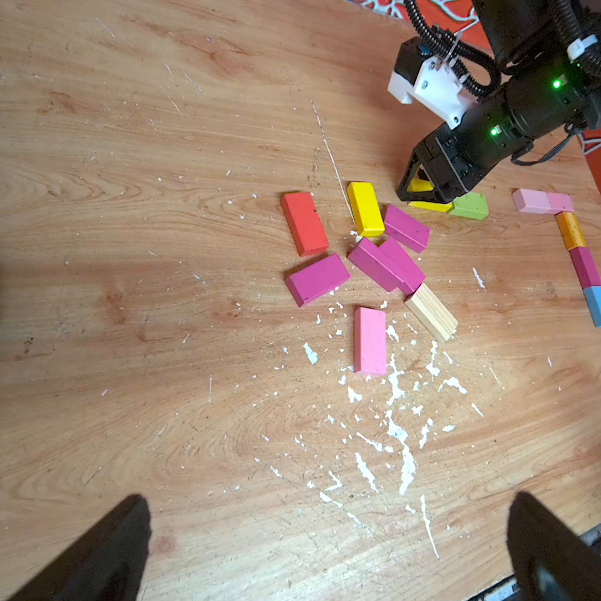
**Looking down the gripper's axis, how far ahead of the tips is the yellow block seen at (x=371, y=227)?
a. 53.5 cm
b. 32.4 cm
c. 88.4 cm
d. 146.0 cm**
b

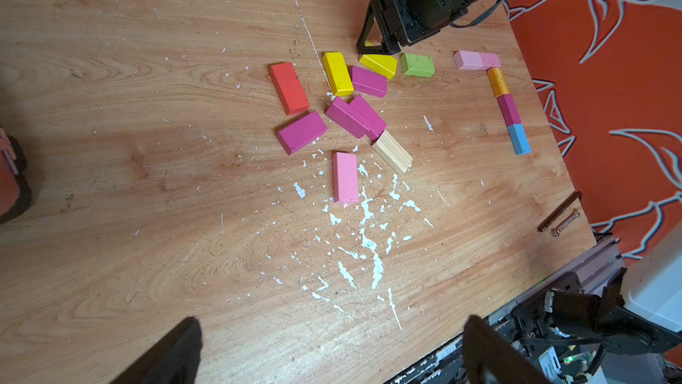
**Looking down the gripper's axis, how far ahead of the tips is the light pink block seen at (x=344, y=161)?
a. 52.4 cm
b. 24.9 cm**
b

